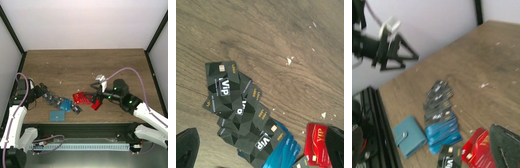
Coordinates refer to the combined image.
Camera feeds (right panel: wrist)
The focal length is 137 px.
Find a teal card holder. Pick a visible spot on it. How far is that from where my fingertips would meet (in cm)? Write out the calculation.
Where the fingertips would meet: at (425, 133), depth ≈ 9.5 cm
Teal card holder: at (408, 136), depth ≈ 38.5 cm
Ahead = object depth - fingertip depth = 38.5 - 9.5 = 29.0 cm
Right of the fingertips ≈ -4.4 cm
Down from the fingertips ≈ 11.5 cm
Distance = √(ahead² + right² + down²) = √(29.0² + (-4.4)² + 11.5²) = 31.5 cm
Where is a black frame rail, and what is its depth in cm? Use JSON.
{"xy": [378, 115], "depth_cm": 52.6}
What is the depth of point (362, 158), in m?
0.398
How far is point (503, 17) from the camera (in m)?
0.668
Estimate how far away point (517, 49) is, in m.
0.501
